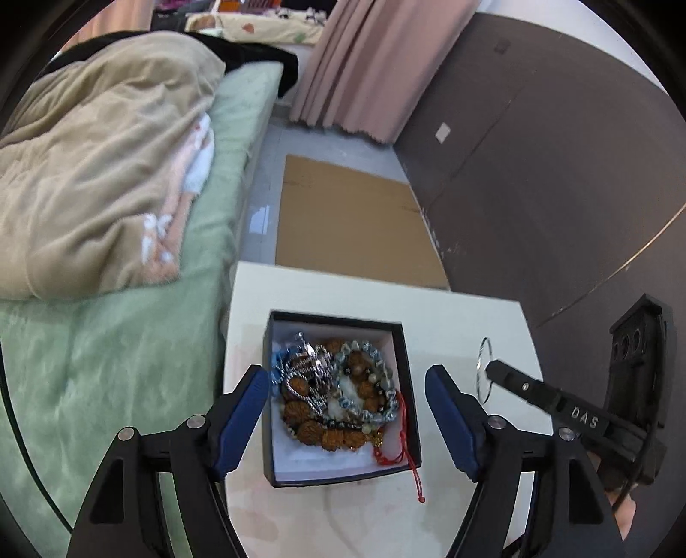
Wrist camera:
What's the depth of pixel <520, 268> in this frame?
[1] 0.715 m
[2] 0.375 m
1

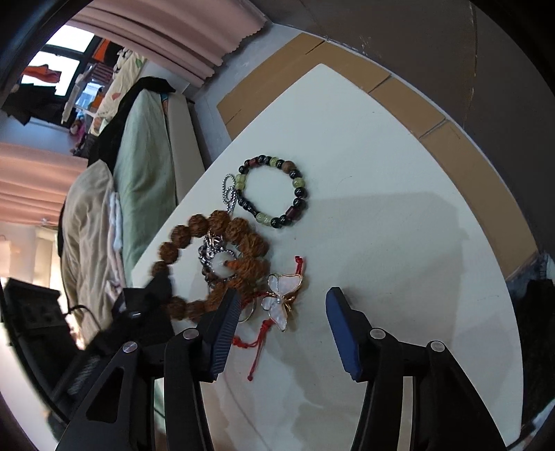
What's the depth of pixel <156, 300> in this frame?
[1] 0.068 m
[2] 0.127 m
2

